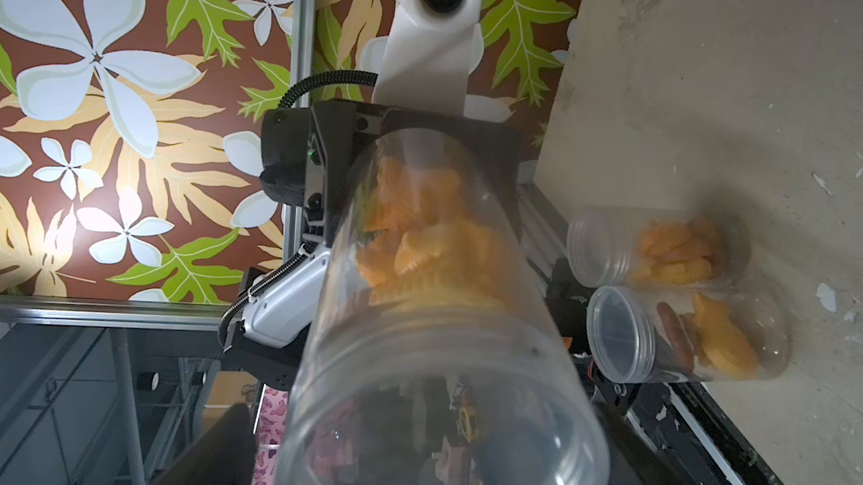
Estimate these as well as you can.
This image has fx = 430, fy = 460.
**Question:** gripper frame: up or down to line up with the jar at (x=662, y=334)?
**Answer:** down

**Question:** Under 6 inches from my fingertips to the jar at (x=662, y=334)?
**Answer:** no

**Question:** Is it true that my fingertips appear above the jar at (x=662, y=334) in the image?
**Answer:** no

